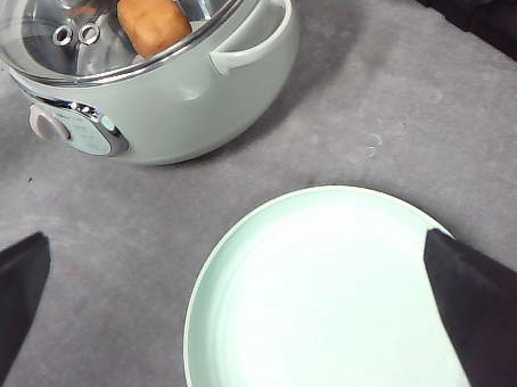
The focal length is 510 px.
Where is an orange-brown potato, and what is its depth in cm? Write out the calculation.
Pixel: (154, 19)
Opposite edges: (126, 32), (177, 3)
Span in the image = √((177 − 126)² + (32 − 3)²) = 59 px
Actual span ≈ 5.1 cm
Distance = focal length × actual span / span in the image = 510 × 5.1 / 59 = 44.1 cm
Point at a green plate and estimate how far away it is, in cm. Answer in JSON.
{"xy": [319, 297], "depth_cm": 35.9}
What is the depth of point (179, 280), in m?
0.404
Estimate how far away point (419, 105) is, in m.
0.430
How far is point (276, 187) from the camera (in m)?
0.425
